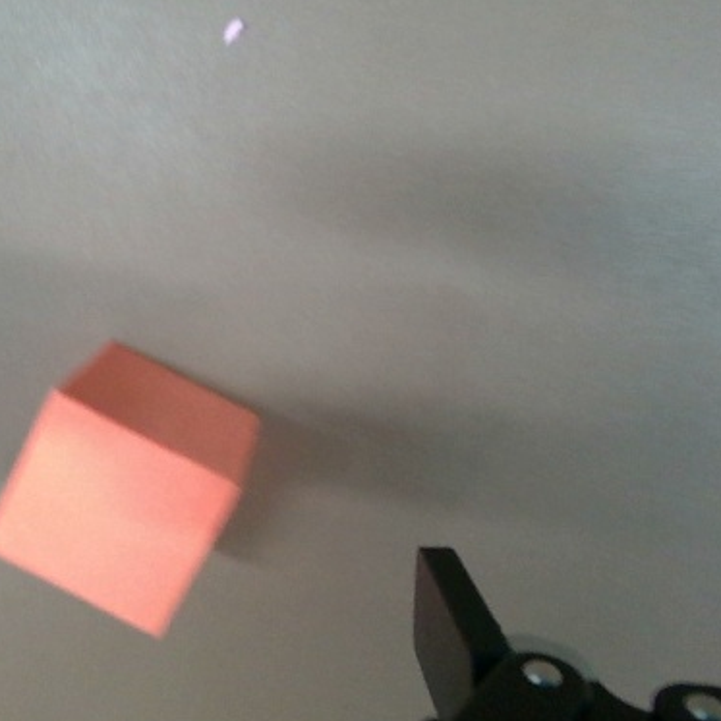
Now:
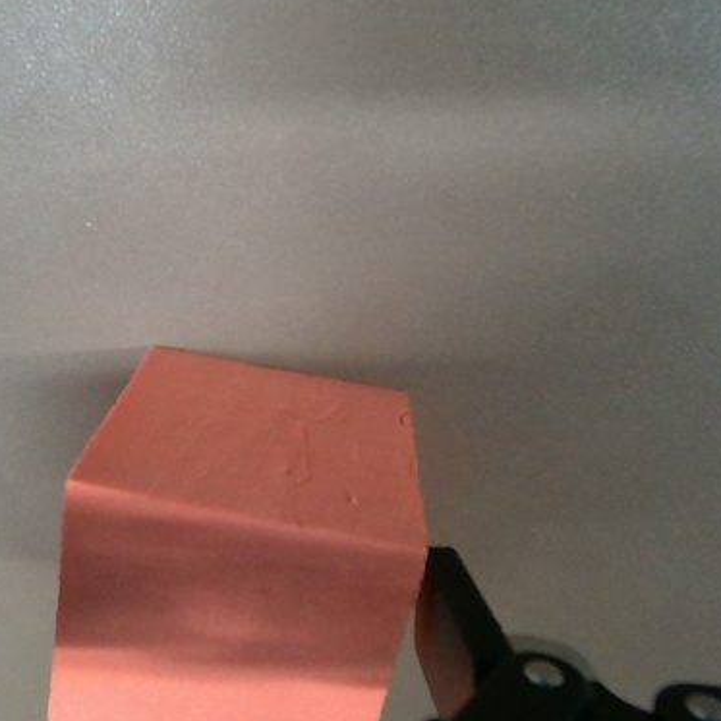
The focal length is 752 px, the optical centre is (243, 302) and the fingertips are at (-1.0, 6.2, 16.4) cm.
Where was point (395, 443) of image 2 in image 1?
[243, 437]
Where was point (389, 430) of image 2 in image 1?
[242, 430]
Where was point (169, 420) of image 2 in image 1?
[116, 381]
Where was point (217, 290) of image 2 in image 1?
[157, 319]
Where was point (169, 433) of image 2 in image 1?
[115, 388]
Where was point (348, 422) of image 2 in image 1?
[219, 418]
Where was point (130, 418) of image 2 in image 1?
[94, 373]
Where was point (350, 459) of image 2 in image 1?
[213, 434]
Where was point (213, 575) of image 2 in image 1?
[121, 466]
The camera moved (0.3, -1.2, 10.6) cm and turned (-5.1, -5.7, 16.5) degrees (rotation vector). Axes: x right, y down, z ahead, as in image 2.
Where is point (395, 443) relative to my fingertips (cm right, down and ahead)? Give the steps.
In image 1: (243, 437)
Lens distortion: small
Without the rotation = (243, 437) rotated by (5.1, 5.7, -16.5) degrees = (345, 354)
Parallax in y = 354 - 443 = -89 px
Pixels from centre = 354 - 302 = 52 px
Depth = (focal length * move down - pixels from centre * move ahead) / parallax = (752 * (-1.2) - 52 * 10.6) / (-89) = (-902.4 - 551.2) / (-89) = -1453.6 / (-89) = 16.3 cm
Right of the camera = (x - centre x) * depth / focal length = (395 - 243) * 16.3 / 752 = 3.3 cm
Down from the camera = (y - centre y) * depth / focal length = (443 - 302) * 16.3 / 752 = 3.1 cm
Offset = (right, down, depth) - fingertips = (3.3, 3.1, 16.3) - (-1.0, 6.2, 16.4) = (4.3, -3.1, -0.1) cm
Between the fingers? no
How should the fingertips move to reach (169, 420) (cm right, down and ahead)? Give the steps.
In image 1: (116, 381)
Lens distortion: small
Without the rotation = (116, 381) rotated by (5.1, 5.7, -16.5) degrees = (209, 336)
Parallax in y = 336 - 420 = -84 px
Pixels from centre = 336 - 302 = 34 px
Depth = (focal length * move down - pixels from centre * move ahead) / parallax = (752 * (-1.2) - 34 * 10.6) / (-84) = (-902.4 - 360.4) / (-84) = -1262.8 / (-84) = 15.0 cm
Right of the camera = (x - centre x) * depth / focal length = (169 - 243) * 15.0 / 752 = -1.5 cm
Down from the camera = (y - centre y) * depth / focal length = (420 - 302) * 15.0 / 752 = 2.4 cm
Offset = (right, down, depth) - fingertips = (-1.5, 2.4, 15.0) - (-1.0, 6.2, 16.4) = (-0.5, -3.8, -1.4) cm
Between the fingers? no
